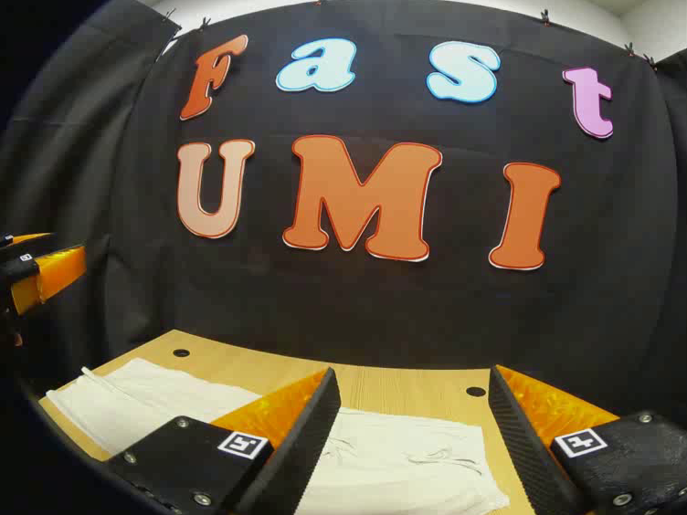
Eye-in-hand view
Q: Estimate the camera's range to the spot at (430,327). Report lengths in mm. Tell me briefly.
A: Depth: 692 millimeters.
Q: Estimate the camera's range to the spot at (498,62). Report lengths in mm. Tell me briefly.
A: Depth: 504 millimeters.
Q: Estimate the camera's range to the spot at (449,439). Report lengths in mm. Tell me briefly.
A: Depth: 420 millimeters.
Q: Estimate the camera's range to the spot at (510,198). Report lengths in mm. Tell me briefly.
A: Depth: 583 millimeters.
